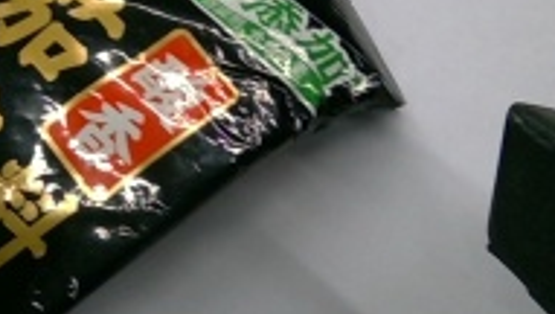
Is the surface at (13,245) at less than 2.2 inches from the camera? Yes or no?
no
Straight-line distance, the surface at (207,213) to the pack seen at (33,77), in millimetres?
49 millimetres
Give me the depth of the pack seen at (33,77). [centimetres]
10.4 centimetres
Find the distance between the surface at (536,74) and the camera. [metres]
0.171 metres
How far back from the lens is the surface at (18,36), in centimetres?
10.6 centimetres
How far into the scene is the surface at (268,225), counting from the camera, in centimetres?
13.8 centimetres
